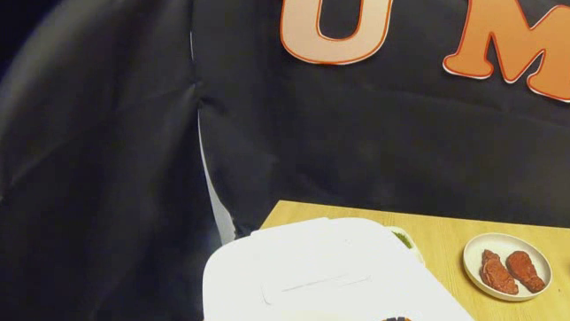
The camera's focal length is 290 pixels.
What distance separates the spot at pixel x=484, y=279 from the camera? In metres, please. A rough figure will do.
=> 0.37 m.
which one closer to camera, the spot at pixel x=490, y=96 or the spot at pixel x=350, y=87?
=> The spot at pixel x=490, y=96, by the look of it.
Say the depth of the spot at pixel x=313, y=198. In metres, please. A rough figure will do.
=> It's about 0.86 m away.
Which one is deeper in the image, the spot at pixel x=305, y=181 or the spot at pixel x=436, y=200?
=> I think the spot at pixel x=305, y=181.
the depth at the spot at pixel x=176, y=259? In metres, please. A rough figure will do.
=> 0.80 m.
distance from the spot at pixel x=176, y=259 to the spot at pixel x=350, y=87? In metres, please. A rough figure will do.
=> Close to 0.74 m.
